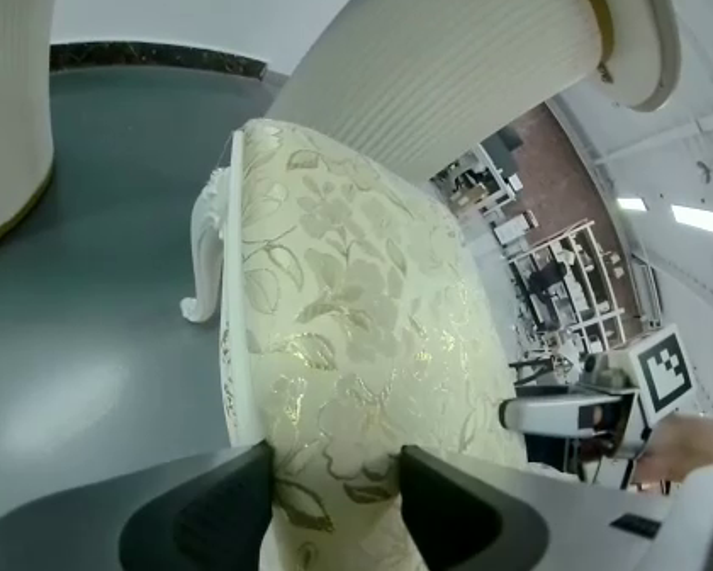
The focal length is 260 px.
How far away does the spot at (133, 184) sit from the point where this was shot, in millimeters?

453

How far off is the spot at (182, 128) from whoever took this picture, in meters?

0.611

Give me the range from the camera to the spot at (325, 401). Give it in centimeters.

9.1

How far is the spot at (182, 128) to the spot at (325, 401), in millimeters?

877

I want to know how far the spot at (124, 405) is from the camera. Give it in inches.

11.7

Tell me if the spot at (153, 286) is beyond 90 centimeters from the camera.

no

